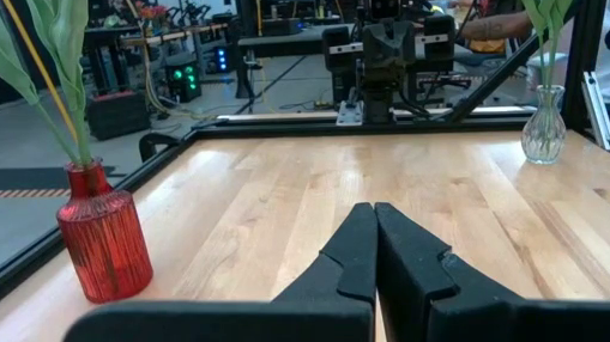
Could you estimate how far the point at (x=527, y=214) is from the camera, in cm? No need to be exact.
43 centimeters

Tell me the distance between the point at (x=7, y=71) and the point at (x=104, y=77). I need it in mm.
4465 millimeters

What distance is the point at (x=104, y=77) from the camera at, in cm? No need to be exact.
425 centimeters

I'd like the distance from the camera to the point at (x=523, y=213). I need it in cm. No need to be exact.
43 centimeters

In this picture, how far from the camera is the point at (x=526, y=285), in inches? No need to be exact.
13 inches

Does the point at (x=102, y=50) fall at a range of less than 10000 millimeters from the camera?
yep

